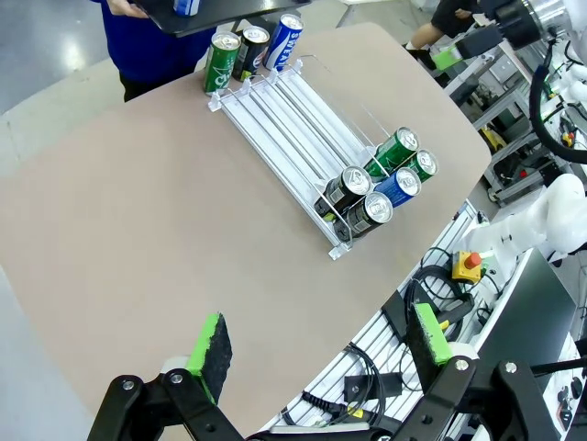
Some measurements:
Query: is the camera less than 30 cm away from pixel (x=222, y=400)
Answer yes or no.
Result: No
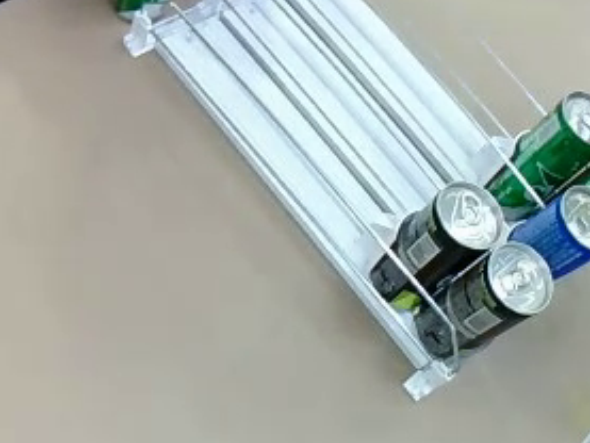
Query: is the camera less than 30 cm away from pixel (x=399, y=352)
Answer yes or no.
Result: No
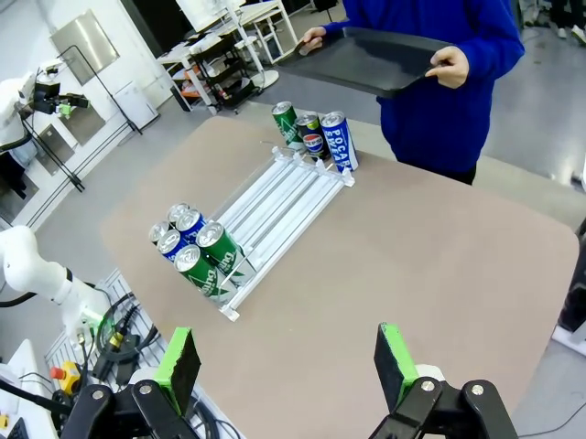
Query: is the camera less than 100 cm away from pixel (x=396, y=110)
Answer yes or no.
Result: Yes
